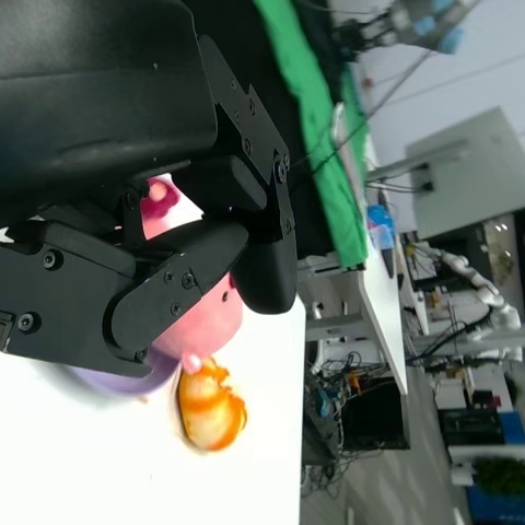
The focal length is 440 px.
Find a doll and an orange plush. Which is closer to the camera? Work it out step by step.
Doll: at (202, 317), depth ≈ 36.6 cm
Orange plush: at (210, 408), depth ≈ 44.9 cm
Compare the depths: 36.6 < 44.9
Closer: doll
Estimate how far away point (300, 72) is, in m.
0.913
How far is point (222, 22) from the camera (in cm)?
85.4
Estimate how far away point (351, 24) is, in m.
1.193
